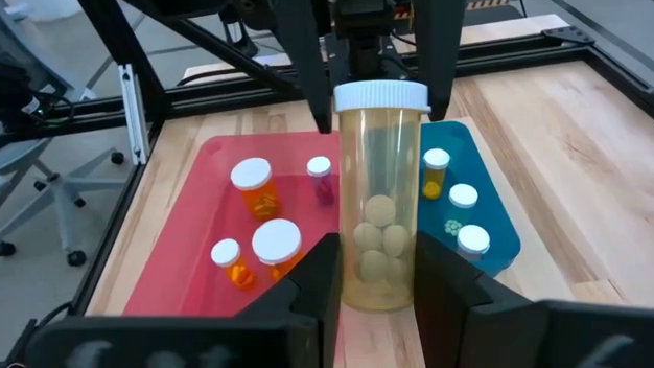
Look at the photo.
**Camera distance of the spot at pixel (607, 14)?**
8.2 feet

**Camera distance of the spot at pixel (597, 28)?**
7.8 feet

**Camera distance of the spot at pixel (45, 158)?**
6.4 feet

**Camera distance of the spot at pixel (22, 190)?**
6.0 feet

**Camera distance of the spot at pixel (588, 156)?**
1.4 feet

